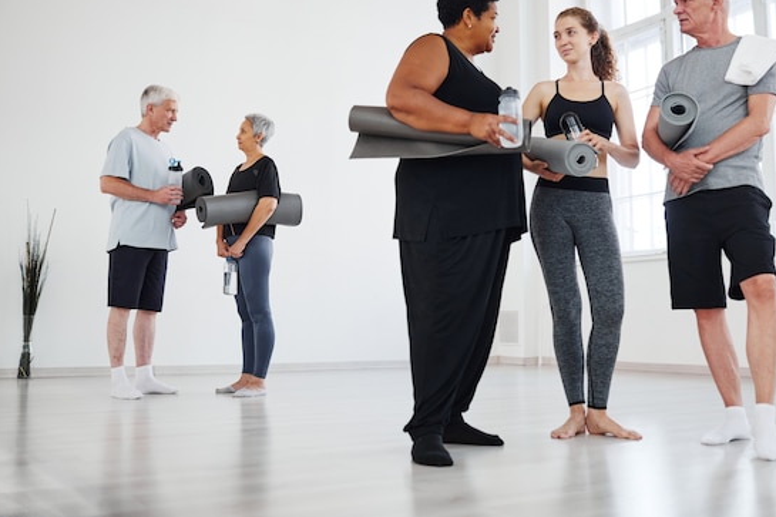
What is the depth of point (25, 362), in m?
5.305
